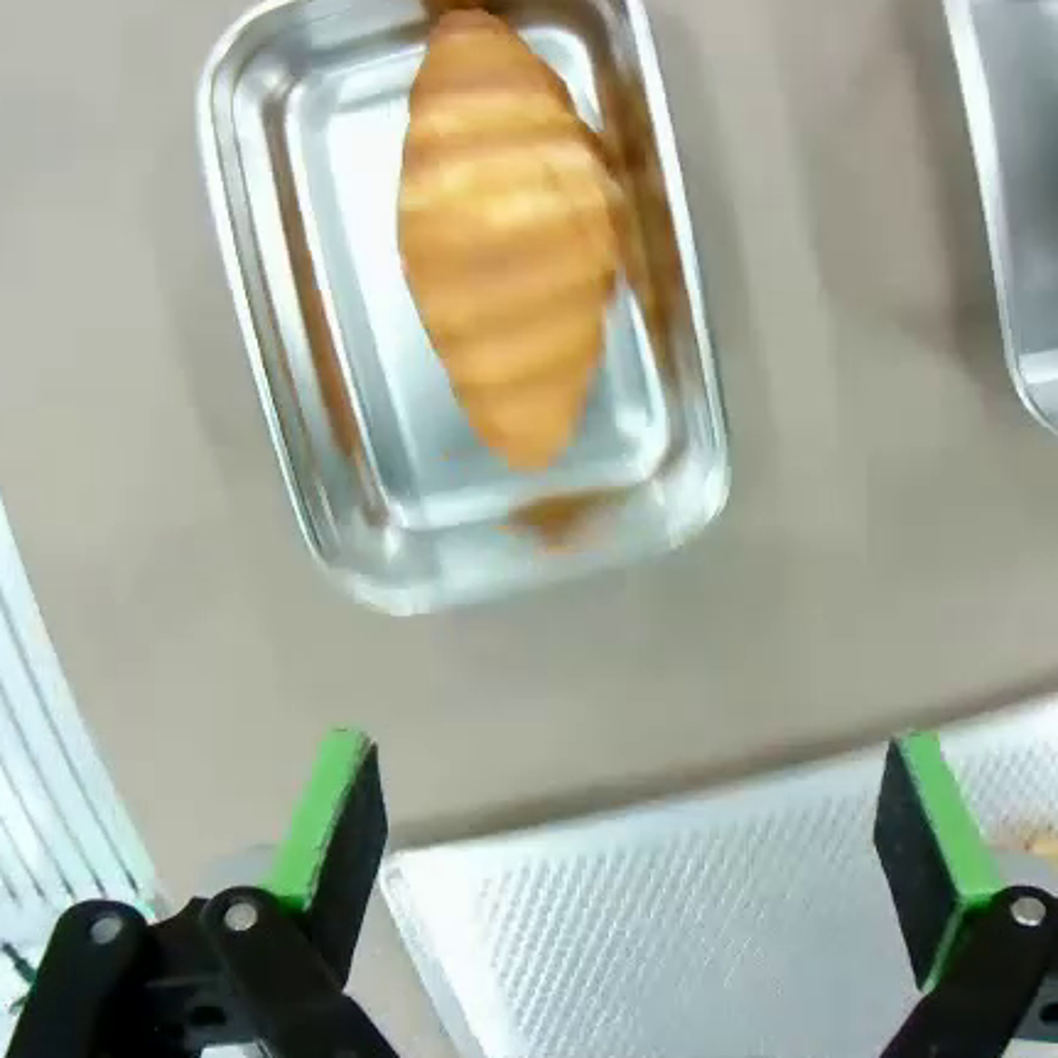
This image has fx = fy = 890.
Quick check: how far is the croissant near [509, 192] from the tray near [416, 516] (inches)? Roughly is fine.
5 inches.

Could a parallel gripper set to 1.4 inches close around the croissant near [509, 192]? (yes/no)
No.

